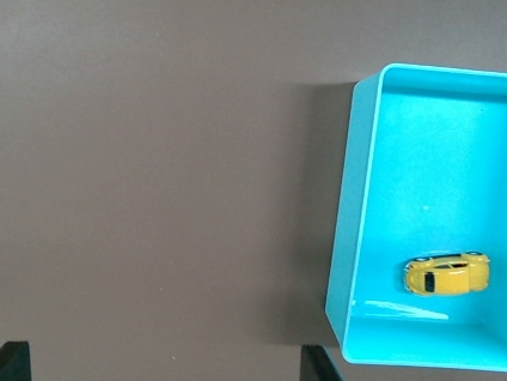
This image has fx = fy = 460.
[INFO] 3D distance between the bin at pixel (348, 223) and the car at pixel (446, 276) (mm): 152
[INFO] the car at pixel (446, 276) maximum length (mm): 104
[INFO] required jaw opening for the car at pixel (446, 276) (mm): 48
